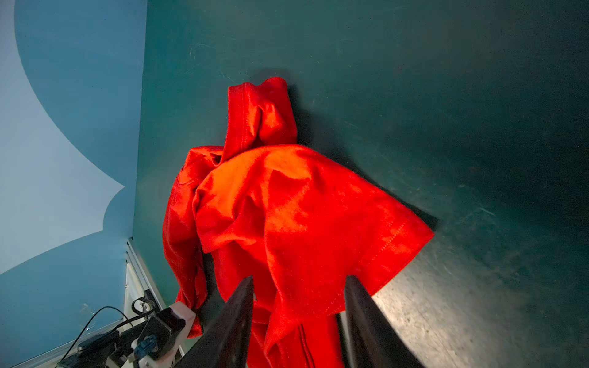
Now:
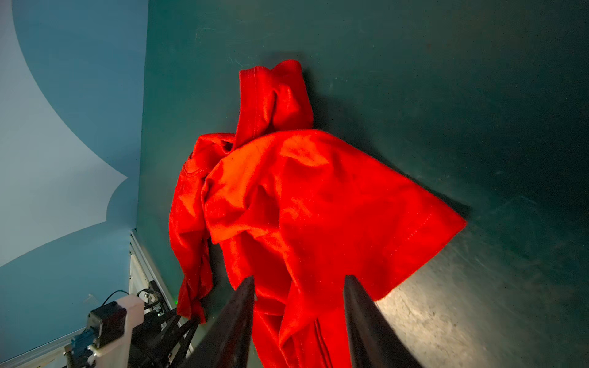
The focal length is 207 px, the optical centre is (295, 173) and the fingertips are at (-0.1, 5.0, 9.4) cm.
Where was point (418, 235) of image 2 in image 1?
[392, 245]
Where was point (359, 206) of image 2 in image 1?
[339, 217]
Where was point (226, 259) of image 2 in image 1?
[216, 269]
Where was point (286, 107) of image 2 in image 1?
[271, 122]
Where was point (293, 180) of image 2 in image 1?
[277, 191]
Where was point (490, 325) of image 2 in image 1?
[459, 331]
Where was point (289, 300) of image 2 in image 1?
[274, 308]
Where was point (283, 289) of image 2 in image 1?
[269, 297]
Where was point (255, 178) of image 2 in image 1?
[243, 190]
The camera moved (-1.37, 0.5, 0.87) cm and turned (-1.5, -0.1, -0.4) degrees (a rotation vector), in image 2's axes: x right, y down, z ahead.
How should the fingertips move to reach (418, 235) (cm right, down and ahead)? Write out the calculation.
Same point in image 1: (392, 245)
Lens distortion: small
Without the rotation = (392, 245) rotated by (1.5, 0.1, 0.4) degrees = (391, 240)
Disparity in x = 391 − 418 = -27 px
Pixels from centre = 391 − 295 = 96 px
Depth = (focal length × move right − pixels from centre × move ahead) / disparity = (207 × (-1.37) − 96 × 0.87) / (-27) = (-283.59 − 83.52) / (-27) = -367.11 / (-27) = 13.6 cm
Right of the camera ≈ 8.1 cm
Down from the camera ≈ 3.9 cm
Offset = (right, down, depth) − fingertips = (8.1, 3.9, 13.6) − (-0.1, 5.0, 9.4) = (8.2, -1.1, 4.2) cm
Would closing now pinch that exact spot? no
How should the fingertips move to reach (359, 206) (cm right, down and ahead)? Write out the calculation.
Same point in image 1: (339, 217)
Lens distortion: small
Without the rotation = (339, 217) rotated by (1.5, 0.1, 0.4) degrees = (339, 212)
Disparity in x = 339 − 359 = -20 px
Pixels from centre = 339 − 295 = 44 px
Depth = (focal length × move right − pixels from centre × move ahead) / disparity = (207 × (-1.37) − 44 × 0.87) / (-20) = (-283.59 − 38.28) / (-20) = -321.87 / (-20) = 16.1 cm
Right of the camera = (x − centre x) × depth / focal length = (359 − 295) × 16.1 / 207 = 5.0 cm
Down from the camera = (y − centre y) × depth / focal length = (206 − 173) × 16.1 / 207 = 2.6 cm
Offset = (right, down, depth) − fingertips = (5.0, 2.6, 16.1) − (-0.1, 5.0, 9.4) = (5.1, -2.4, 6.7) cm
Would closing now pinch that exact spot? no
